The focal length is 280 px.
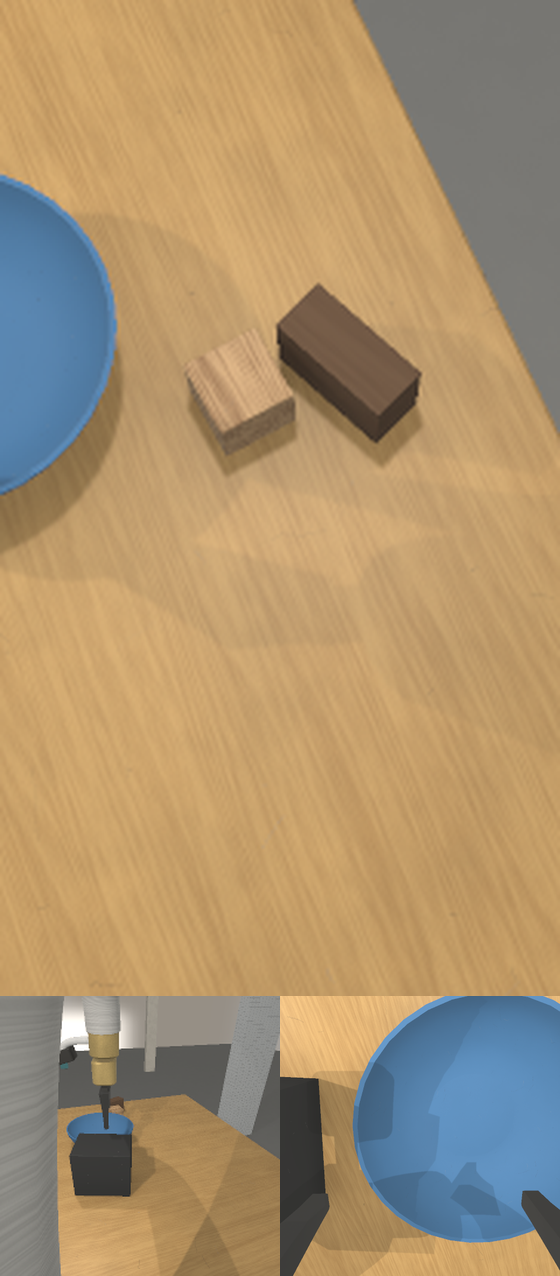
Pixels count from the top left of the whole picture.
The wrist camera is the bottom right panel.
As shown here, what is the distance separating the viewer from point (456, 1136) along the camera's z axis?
215 millimetres

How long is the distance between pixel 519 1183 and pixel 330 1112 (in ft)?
0.510

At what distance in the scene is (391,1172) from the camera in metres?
0.199

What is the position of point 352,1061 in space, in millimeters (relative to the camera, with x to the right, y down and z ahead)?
(-49, -55, 201)

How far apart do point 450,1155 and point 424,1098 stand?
5.0 centimetres

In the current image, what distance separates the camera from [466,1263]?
257 mm

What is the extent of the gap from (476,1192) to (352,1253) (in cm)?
12.9

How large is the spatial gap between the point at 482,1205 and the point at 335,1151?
0.408 ft

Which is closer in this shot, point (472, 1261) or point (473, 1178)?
point (473, 1178)

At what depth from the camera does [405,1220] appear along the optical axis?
189 mm

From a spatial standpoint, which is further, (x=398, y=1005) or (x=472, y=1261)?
(x=472, y=1261)

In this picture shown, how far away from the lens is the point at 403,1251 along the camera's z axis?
0.828ft

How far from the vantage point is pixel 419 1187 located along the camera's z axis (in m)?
0.210

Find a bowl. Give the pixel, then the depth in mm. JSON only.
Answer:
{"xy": [482, 1114], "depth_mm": 210}

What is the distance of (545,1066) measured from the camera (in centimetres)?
18.8

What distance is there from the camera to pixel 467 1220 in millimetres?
206

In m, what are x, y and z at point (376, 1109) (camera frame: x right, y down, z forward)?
(-0.029, -0.017, 0.186)
